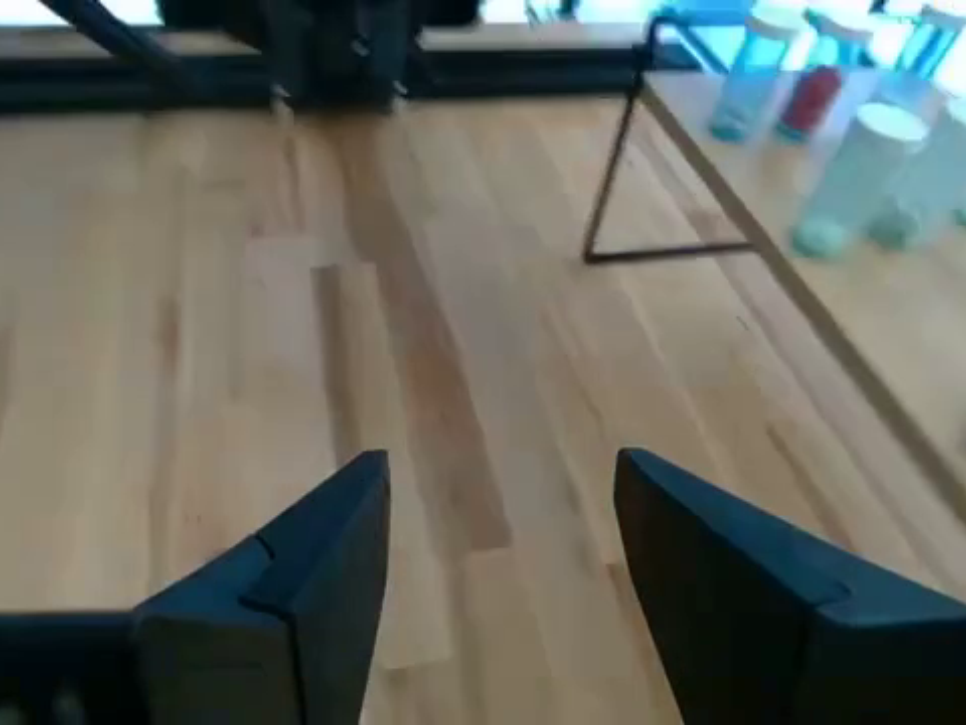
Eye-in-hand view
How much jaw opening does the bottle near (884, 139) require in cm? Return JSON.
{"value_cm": 2.4}

